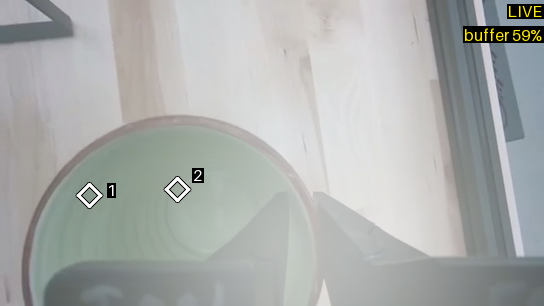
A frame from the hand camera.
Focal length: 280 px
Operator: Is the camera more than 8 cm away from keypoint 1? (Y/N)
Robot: Y.
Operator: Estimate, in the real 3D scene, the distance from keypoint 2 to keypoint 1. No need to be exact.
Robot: About 5 cm, straight-line.
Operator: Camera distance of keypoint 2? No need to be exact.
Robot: 15 cm or so.
